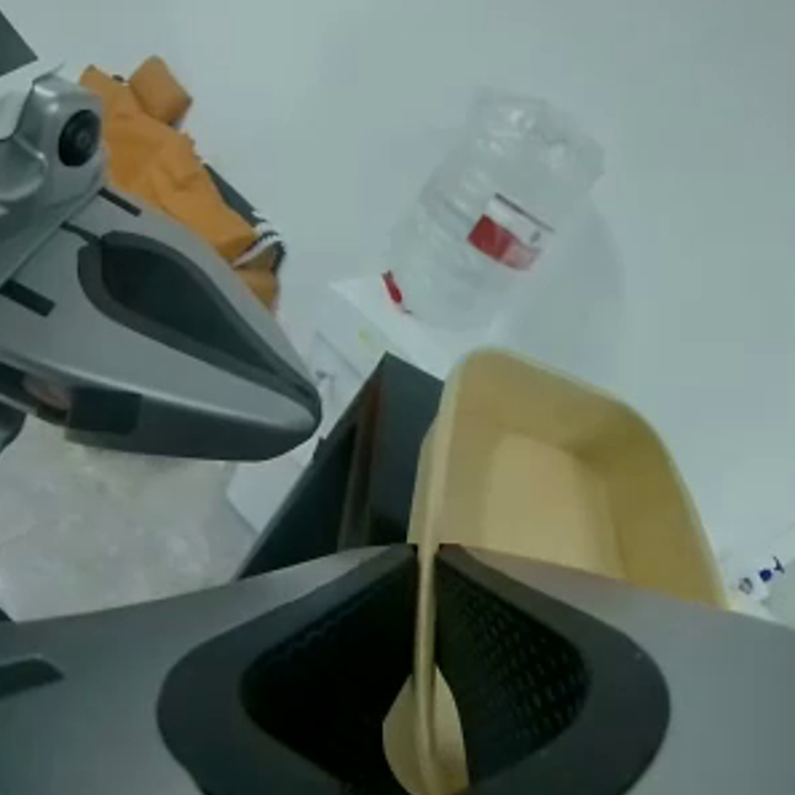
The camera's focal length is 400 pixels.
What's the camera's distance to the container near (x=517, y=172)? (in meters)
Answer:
0.632 meters.
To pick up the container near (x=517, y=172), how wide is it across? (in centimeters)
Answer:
24.7 centimeters.
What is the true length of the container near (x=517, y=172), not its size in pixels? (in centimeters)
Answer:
45.1 centimeters.
